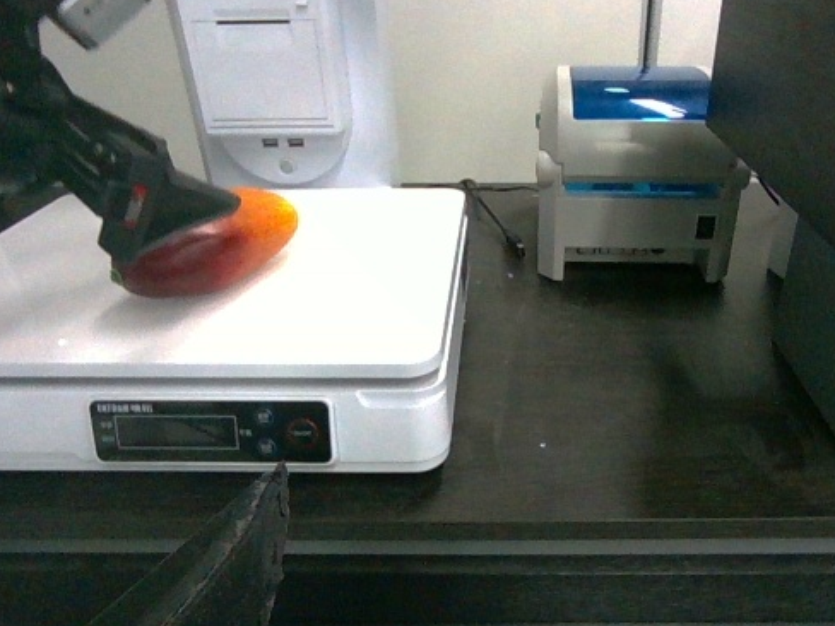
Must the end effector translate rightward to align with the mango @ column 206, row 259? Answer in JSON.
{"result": false}
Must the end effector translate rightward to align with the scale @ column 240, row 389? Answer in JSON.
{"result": false}
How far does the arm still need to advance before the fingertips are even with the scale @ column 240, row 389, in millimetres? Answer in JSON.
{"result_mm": 226}
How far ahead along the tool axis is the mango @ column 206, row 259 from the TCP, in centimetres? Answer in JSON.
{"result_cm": 29.4}
